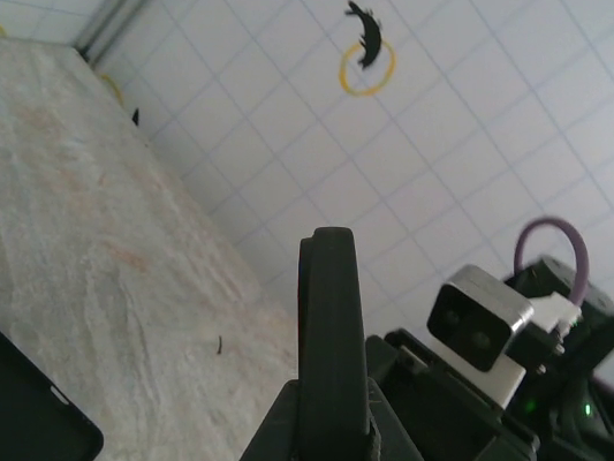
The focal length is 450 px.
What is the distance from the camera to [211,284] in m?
0.575

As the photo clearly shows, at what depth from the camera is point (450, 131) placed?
0.604 metres

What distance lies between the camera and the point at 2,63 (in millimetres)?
523

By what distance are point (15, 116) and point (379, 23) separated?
1.445ft

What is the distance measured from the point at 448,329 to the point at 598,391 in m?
0.187

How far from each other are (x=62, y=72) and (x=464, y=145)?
53.4 centimetres

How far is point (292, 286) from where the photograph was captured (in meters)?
0.735

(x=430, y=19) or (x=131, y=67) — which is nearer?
(x=430, y=19)

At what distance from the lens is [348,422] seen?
7.0cm

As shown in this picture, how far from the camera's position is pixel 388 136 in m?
0.628

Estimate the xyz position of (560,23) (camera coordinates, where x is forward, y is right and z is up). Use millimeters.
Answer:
(535, 304, 248)

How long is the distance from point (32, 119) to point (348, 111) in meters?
0.382

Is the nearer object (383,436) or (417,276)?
(383,436)

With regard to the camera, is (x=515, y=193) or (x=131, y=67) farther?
(x=131, y=67)

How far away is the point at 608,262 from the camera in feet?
1.949

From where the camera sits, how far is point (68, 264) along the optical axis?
0.431 metres

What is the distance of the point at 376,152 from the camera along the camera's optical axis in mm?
639

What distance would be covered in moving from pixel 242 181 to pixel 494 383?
536 millimetres

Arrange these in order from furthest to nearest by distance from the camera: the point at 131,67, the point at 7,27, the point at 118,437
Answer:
the point at 131,67, the point at 7,27, the point at 118,437

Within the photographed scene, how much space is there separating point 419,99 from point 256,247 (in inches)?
13.13

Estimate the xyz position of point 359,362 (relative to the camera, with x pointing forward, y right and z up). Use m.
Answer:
(0.078, 0.009, -0.023)

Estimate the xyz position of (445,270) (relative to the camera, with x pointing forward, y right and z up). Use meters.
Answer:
(0.659, 0.205, -0.059)

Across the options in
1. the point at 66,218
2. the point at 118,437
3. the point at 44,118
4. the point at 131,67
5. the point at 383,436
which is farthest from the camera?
the point at 131,67
